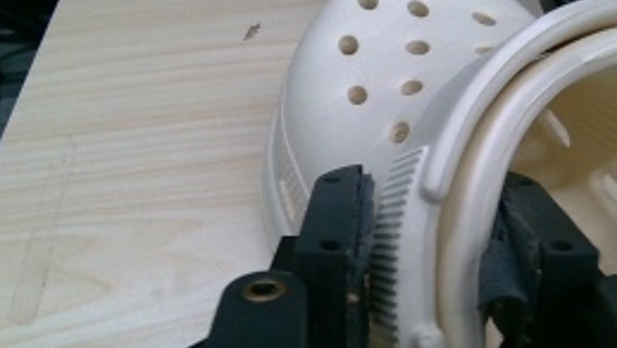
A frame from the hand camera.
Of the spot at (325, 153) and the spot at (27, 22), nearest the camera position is the spot at (325, 153).
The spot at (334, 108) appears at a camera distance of 14.7 centimetres.
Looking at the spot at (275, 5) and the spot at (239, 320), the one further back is the spot at (275, 5).
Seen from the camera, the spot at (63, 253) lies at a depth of 20.2 centimetres.
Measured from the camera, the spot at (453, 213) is 7.9 centimetres away.
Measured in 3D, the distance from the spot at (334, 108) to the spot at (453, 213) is 7.4 centimetres.
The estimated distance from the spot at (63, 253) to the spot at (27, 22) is 125.9 centimetres.
